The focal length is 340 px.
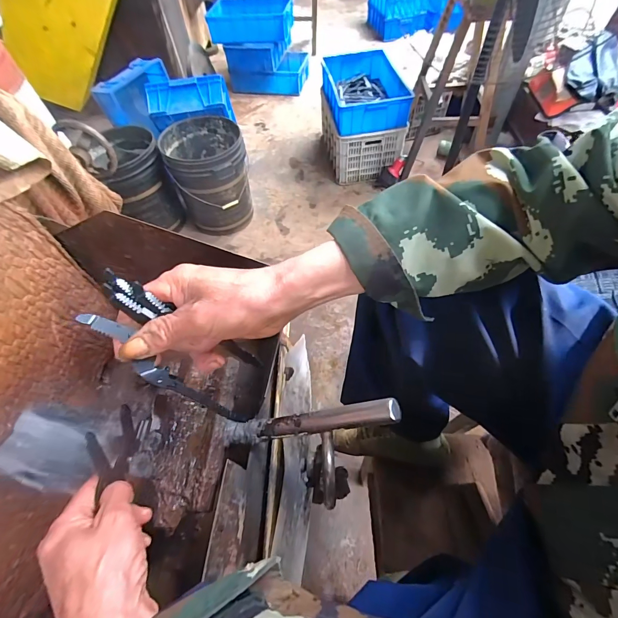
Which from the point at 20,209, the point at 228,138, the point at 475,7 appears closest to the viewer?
the point at 20,209

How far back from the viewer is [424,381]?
1.442 ft

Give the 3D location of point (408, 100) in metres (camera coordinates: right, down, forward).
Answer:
(0.466, -0.979, 1.604)

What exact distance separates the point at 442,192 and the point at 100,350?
1.697ft

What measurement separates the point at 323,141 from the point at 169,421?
2247mm

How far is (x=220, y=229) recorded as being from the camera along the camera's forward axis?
70.29 inches

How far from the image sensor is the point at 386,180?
6.374 feet

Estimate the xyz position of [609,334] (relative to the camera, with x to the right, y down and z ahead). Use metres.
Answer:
(0.197, 0.017, 0.224)

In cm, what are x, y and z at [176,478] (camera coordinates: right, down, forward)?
(-12.2, 15.7, 31.6)

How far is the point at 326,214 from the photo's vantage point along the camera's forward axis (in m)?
1.86

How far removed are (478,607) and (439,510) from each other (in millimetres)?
420

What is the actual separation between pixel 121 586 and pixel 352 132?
73.91 inches

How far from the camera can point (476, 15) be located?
1244mm

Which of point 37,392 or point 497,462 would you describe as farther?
point 497,462

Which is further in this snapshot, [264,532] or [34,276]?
[34,276]

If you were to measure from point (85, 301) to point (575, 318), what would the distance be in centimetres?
59.4

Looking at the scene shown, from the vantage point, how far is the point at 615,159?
0.22 meters

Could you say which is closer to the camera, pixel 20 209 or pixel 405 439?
pixel 20 209

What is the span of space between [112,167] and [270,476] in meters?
0.69

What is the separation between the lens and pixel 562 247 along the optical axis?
267mm

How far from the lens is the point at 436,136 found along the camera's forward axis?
7.035 feet

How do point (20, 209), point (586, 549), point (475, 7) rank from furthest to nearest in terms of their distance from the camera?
1. point (475, 7)
2. point (20, 209)
3. point (586, 549)

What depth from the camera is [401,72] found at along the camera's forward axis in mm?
2001
